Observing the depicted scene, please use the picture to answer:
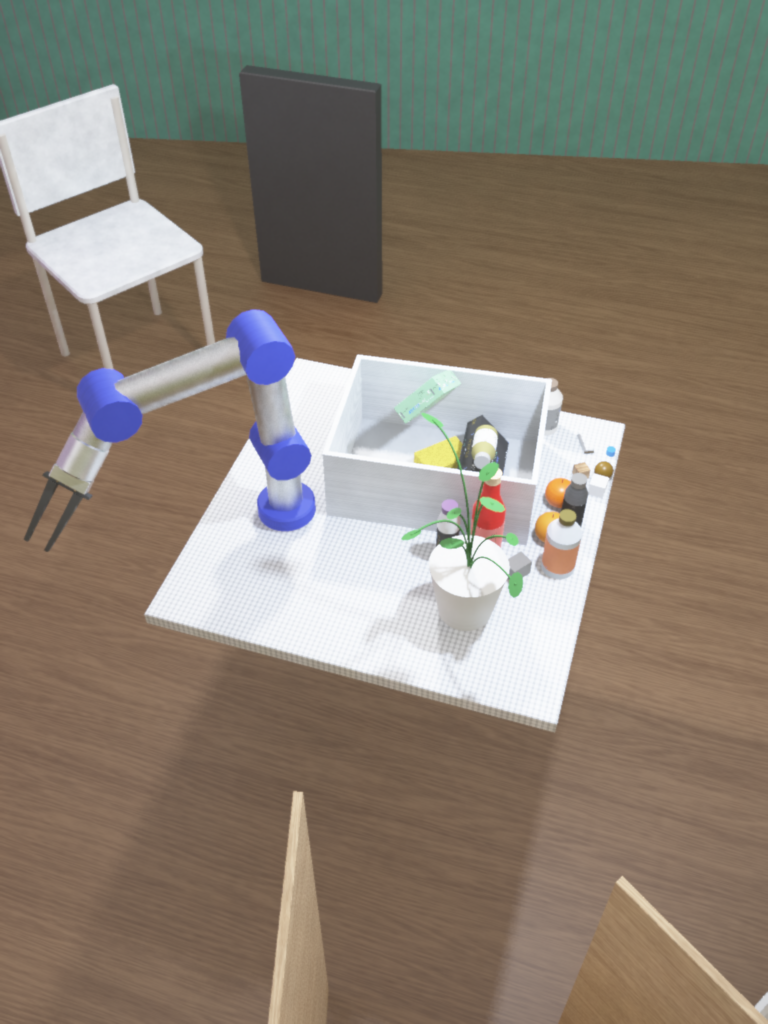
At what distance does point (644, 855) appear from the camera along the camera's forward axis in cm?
232.3

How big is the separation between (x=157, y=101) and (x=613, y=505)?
290.4cm

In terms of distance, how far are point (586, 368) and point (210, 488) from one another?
4.522ft

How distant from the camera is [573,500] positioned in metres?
1.909

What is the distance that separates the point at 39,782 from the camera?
245.2 centimetres

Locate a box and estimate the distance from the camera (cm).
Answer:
(427, 395), 188.6 cm

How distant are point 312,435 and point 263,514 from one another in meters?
0.275

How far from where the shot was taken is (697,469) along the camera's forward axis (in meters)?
3.180

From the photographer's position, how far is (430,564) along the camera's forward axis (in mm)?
1753

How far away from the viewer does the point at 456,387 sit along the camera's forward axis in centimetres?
207.6

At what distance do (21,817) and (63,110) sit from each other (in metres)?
2.067

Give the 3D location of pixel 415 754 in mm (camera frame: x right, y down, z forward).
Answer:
(78, 603, 2501)

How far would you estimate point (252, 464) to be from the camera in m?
2.103

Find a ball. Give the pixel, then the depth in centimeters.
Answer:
[604, 469], 204.0 centimeters

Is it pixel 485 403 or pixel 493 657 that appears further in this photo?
pixel 485 403

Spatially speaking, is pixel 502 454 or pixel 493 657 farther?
pixel 502 454

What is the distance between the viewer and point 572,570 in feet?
6.192

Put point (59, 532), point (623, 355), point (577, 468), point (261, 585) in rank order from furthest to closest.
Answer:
1. point (623, 355)
2. point (577, 468)
3. point (261, 585)
4. point (59, 532)

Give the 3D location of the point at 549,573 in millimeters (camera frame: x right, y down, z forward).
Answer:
(311, 116, 1890)
